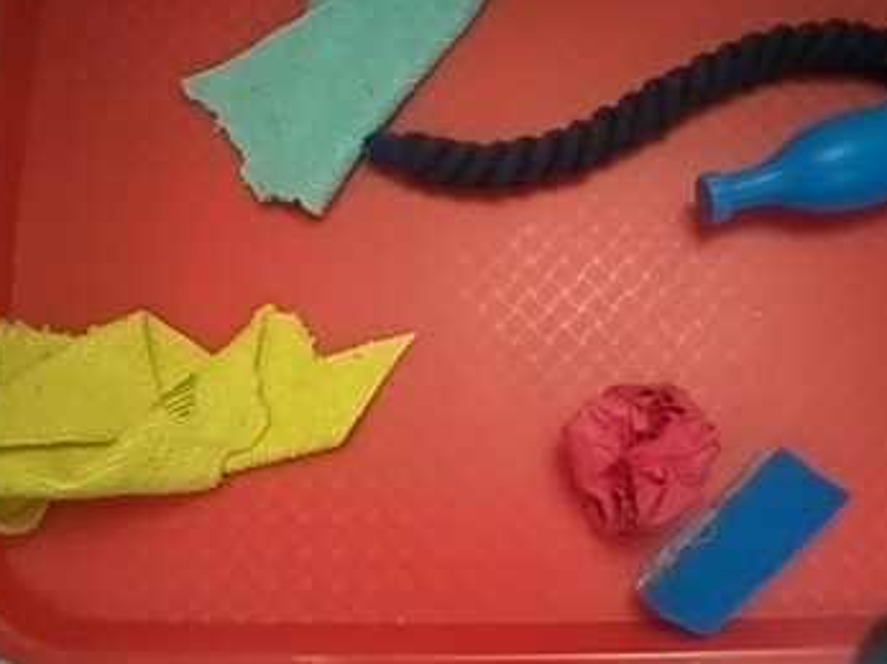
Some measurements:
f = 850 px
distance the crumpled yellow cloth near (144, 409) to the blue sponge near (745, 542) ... 200 mm
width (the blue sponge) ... 31 mm
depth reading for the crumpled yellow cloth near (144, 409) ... 274 mm
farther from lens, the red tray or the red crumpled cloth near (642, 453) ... the red tray
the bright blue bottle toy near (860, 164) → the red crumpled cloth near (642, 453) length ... 126 mm
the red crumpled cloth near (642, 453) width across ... 48 mm
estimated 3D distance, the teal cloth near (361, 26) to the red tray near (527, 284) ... 112 mm
